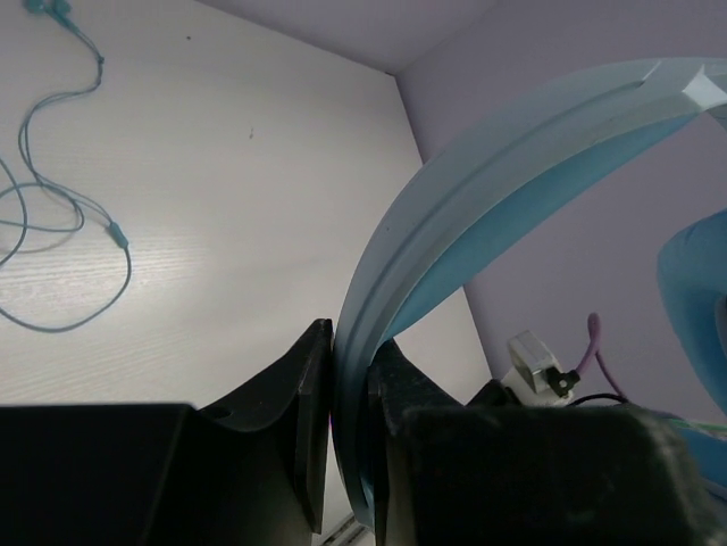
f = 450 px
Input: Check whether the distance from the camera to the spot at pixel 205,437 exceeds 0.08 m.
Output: No
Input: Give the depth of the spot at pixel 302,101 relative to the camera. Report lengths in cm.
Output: Close to 70.2 cm.
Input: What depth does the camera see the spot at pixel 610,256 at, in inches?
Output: Around 30.5 in.
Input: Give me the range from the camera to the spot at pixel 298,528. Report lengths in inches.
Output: It's roughly 3.0 in from the lens.
